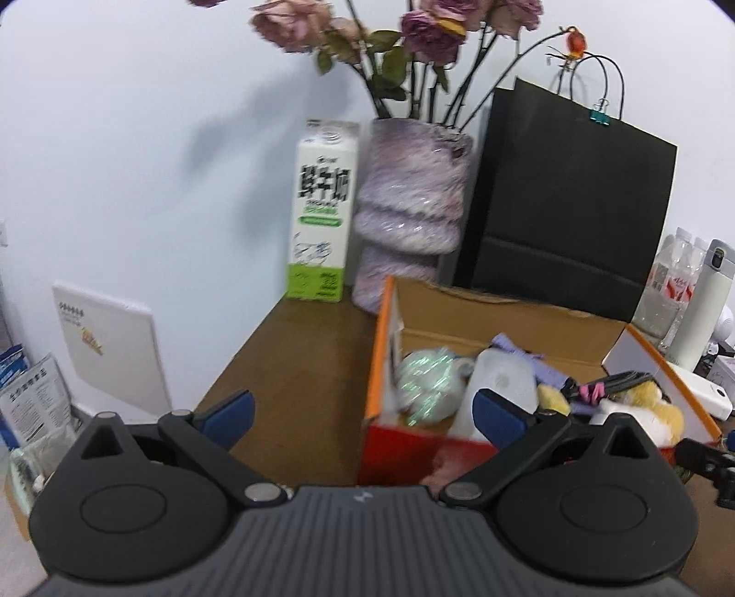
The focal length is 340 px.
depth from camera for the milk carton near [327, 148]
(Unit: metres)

about 0.374 metres

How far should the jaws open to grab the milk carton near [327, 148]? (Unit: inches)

about 2.9 inches

